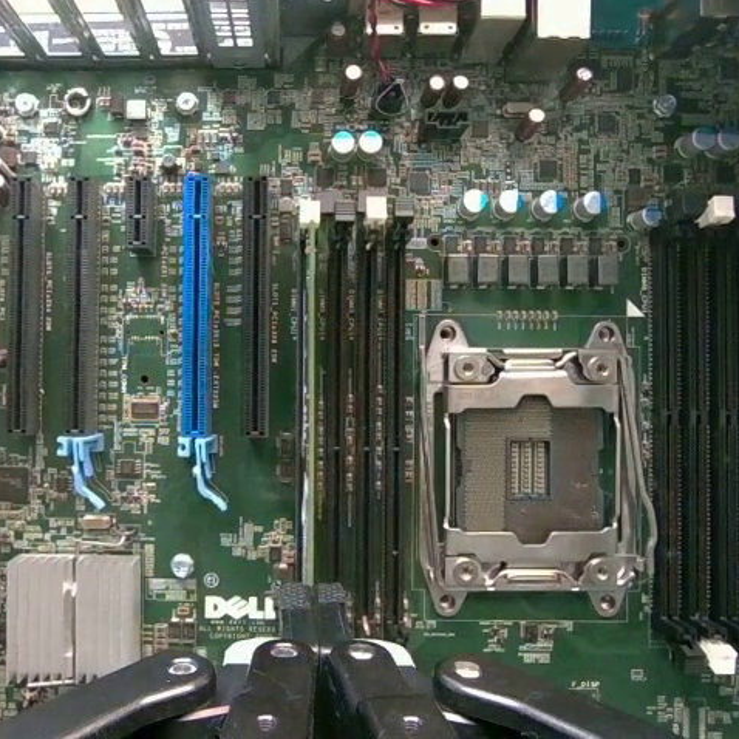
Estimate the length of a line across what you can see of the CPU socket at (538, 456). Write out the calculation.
Actual size ≈ 8.4 cm
Edges: (538, 350), (538, 591)
Size in the image = 591 − 350 = 241 px
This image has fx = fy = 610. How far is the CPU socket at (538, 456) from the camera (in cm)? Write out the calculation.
Depth = focal length × actual size ÷ size in the image = 610 × 8.4 ÷ 241 = 21.3 cm
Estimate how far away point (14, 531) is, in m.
0.218
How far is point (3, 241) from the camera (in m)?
0.221
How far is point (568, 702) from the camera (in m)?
0.084
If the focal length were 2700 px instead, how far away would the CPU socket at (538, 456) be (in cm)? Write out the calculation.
Depth = focal length × actual size ÷ size in the image = 2700 × 8.4 ÷ 241 = 94.1 cm
